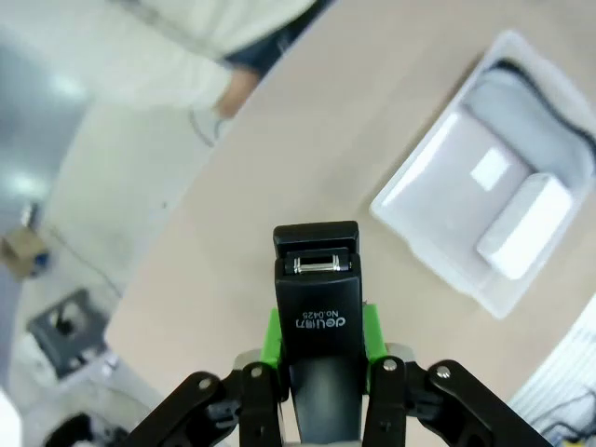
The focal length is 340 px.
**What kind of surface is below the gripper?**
A plain beige tabletop is below the gripper.

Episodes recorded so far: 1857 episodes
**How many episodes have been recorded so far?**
So far, 1857 episodes have been recorded.

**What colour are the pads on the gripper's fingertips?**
Bright green

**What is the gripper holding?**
The gripper is holding a black stapler.

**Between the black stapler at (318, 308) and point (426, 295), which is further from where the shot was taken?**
Point (426, 295) is the farther one.

